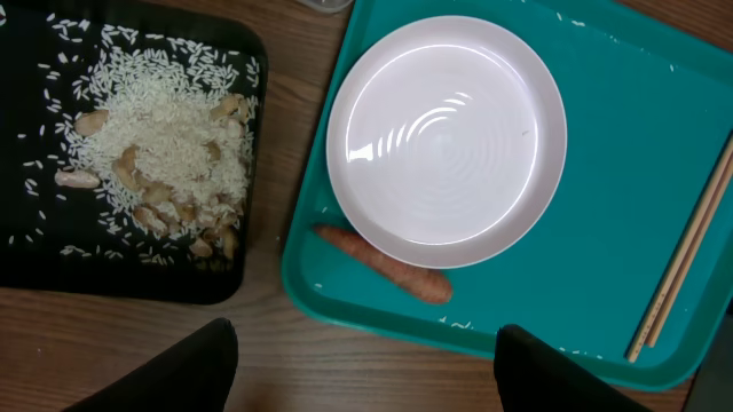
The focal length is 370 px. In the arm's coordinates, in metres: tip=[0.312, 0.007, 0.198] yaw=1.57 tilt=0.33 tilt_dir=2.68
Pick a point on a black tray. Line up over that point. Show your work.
Black tray: at (39, 269)
Going straight down, the gripper lands at: (327, 207)
Gap right in the picture ≈ -0.209 m
Gap up in the picture ≈ -0.042 m
Picture right, in the arm's axes = (cos(yaw), sin(yaw)) = (cos(1.57), sin(1.57)) = (0.001, 1.000)
Picture up, in the arm's axes = (-sin(yaw), cos(yaw)) = (-1.000, 0.001)
Move = gap right * picture right + gap up * picture up = -0.209 * (0.001, 1.000) + (-0.042) * (-1.000, 0.001) = (0.042, -0.209) m
New position = tip + move = (0.312, 0.007) + (0.042, -0.209) = (0.354, -0.202) m
Length of the move = sqrt(0.042^2 + (-0.209)^2) = 0.213 m
Already lined up (within 0.02 m)? 0.213 >= 0.02, so no
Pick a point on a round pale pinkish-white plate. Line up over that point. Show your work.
Round pale pinkish-white plate: at (447, 143)
Going straight down, the gripper lands at: (327, 207)
Gap right in the picture ≈ 0.093 m
Gap up in the picture ≈ 0.051 m
Picture right, in the arm's axes = (cos(yaw), sin(yaw)) = (cos(1.57), sin(1.57)) = (0.001, 1.000)
Picture up, in the arm's axes = (-sin(yaw), cos(yaw)) = (-1.000, 0.001)
Move = gap right * picture right + gap up * picture up = 0.093 * (0.001, 1.000) + 0.051 * (-1.000, 0.001) = (-0.051, 0.093) m
New position = tip + move = (0.312, 0.007) + (-0.051, 0.093) = (0.261, 0.100) m
Length of the move = sqrt((-0.051)^2 + 0.093^2) = 0.106 m
Already lined up (within 0.02 m)? 0.106 >= 0.02, so no
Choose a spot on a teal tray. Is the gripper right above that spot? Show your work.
Teal tray: at (645, 79)
Going straight down, the gripper lands at: (327, 207)
Gap right in the picture ≈ 0.265 m
Gap up in the picture ≈ 0.107 m
Picture right, in the arm's axes = (cos(yaw), sin(yaw)) = (cos(1.57), sin(1.57)) = (0.001, 1.000)
Picture up, in the arm's axes = (-sin(yaw), cos(yaw)) = (-1.000, 0.001)
Move = gap right * picture right + gap up * picture up = 0.265 * (0.001, 1.000) + 0.107 * (-1.000, 0.001) = (-0.107, 0.265) m
New position = tip + move = (0.312, 0.007) + (-0.107, 0.265) = (0.205, 0.272) m
Length of the move = sqrt((-0.107)^2 + 0.265^2) = 0.286 m
Lined up (within 0.02 m)? 0.286 >= 0.02, so no
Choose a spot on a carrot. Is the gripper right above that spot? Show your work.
Carrot: at (426, 284)
Going straight down, the gripper lands at: (327, 207)
Gap right in the picture ≈ 0.076 m
Gap up in the picture ≈ -0.058 m
Picture right, in the arm's axes = (cos(yaw), sin(yaw)) = (cos(1.57), sin(1.57)) = (0.001, 1.000)
Picture up, in the arm's axes = (-sin(yaw), cos(yaw)) = (-1.000, 0.001)
Move = gap right * picture right + gap up * picture up = 0.076 * (0.001, 1.000) + (-0.058) * (-1.000, 0.001) = (0.058, 0.076) m
New position = tip + move = (0.312, 0.007) + (0.058, 0.076) = (0.370, 0.083) m
Length of the move = sqrt(0.058^2 + 0.076^2) = 0.096 m
Lined up (within 0.02 m)? 0.096 >= 0.02, so no
